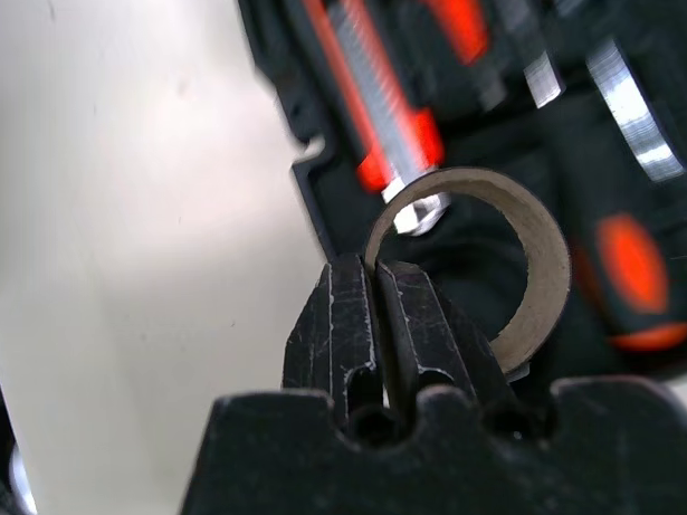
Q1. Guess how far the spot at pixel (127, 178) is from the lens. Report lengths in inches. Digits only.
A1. 6.6

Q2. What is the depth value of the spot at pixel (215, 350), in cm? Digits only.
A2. 15.7

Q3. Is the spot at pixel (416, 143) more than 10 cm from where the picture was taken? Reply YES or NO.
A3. YES.

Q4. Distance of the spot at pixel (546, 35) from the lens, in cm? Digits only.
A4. 14.8

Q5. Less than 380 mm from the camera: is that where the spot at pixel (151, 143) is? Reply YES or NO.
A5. YES.

